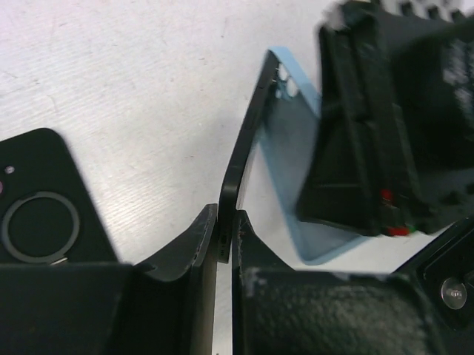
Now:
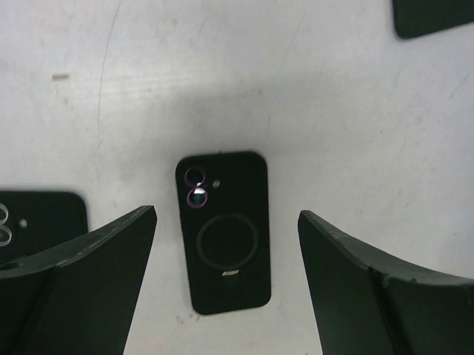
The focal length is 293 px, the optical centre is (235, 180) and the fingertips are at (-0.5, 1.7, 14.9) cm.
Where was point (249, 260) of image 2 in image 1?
[74, 240]
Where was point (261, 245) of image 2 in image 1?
[82, 219]
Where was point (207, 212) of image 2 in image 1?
[6, 200]
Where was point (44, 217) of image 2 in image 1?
out of view
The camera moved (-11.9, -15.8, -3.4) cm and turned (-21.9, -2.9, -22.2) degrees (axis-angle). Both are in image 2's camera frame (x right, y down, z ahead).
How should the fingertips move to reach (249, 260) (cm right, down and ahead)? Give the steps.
Match in image 1: (74, 240)
Lens distortion: small
Without the rotation = (74, 240) rotated by (21.9, 2.9, 22.2) degrees = (98, 66)
Parallax in y = 66 − 260 = -194 px
Pixels from centre = 66 − 180 = -114 px
Depth = (focal length × move down − pixels from centre × move ahead) ÷ parallax = (293 × (-15.8) − (-114) × (-3.4)) ÷ (-194) = (-4629.4 − 387.6) ÷ (-194) = -5017 ÷ (-194) = 25.9 cm
Right of the camera = (x − centre x) × depth ÷ focal length = (249 − 235) × 25.9 ÷ 293 = 1.2 cm
Down from the camera = (y − centre y) × depth ÷ focal length = (260 − 180) × 25.9 ÷ 293 = 7.1 cm
From the fingertips = (right, down, depth) − fingertips = (1.2, 7.1, 25.9) − (-0.5, 1.7, 14.9) = (1.7, 5.4, 11.0) cm
Would closing now pinch that exact spot? no
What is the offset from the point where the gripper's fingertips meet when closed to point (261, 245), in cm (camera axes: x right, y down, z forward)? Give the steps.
Match in image 1: (82, 219)
Lens distortion: small
Without the rotation = (82, 219) rotated by (21.9, 2.9, 22.2) degrees = (110, 47)
Parallax in y = 47 − 245 = -198 px
Pixels from centre = 47 − 180 = -133 px
Depth = (focal length × move down − pixels from centre × move ahead) ÷ parallax = (293 × (-15.8) − (-133) × (-3.4)) ÷ (-198) = (-4629.4 − 452.2) ÷ (-198) = -5081.6 ÷ (-198) = 25.7 cm
Right of the camera = (x − centre x) × depth ÷ focal length = (261 − 235) × 25.7 ÷ 293 = 2.3 cm
Down from the camera = (y − centre y) × depth ÷ focal length = (245 − 180) × 25.7 ÷ 293 = 5.7 cm
From the fingertips = (right, down, depth) − fingertips = (2.3, 5.7, 25.7) − (-0.5, 1.7, 14.9) = (2.8, 4.0, 10.8) cm
Would closing now pinch that exact spot? no
